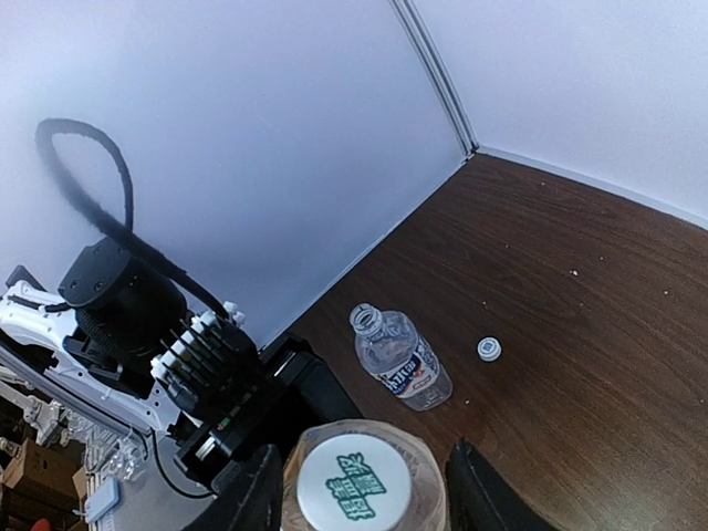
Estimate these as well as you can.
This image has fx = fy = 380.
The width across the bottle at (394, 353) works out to 0.066 metres.
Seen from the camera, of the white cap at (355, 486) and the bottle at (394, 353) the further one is the bottle.
